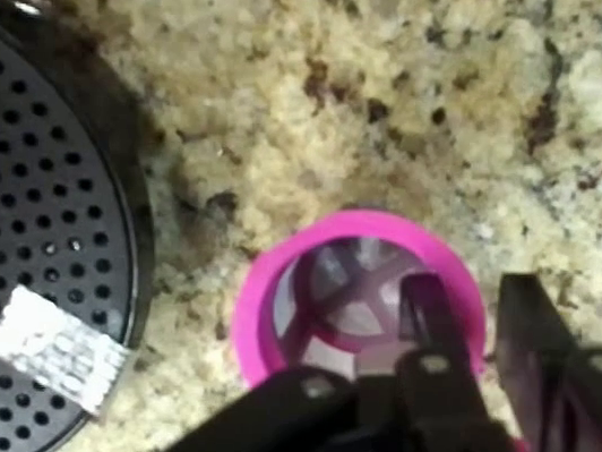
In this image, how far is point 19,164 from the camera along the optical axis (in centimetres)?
18.4

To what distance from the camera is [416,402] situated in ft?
0.39

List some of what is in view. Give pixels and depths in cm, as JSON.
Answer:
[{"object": "pink coffee capsule", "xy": [335, 291], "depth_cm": 20.4}]

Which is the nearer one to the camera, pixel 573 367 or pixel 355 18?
pixel 573 367

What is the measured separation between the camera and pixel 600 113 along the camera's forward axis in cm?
19.9

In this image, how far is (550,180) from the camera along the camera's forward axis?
0.20 meters

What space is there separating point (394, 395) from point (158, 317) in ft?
0.36

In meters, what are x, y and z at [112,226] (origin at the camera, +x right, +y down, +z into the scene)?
(-0.041, 0.000, 0.183)

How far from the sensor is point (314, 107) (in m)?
0.21

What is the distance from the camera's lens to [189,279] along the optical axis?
22.0 centimetres

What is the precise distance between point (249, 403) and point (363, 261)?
8.6cm

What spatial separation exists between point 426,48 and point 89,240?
9.0 cm

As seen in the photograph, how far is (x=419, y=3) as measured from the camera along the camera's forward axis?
0.648 ft

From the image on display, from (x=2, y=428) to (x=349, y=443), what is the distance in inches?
4.38

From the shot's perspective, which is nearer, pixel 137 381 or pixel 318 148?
pixel 318 148

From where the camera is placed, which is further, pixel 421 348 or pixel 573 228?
pixel 573 228

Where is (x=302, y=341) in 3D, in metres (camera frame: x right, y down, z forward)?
(0.000, 0.028, 0.200)

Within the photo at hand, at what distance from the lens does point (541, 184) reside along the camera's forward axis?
8.03 inches
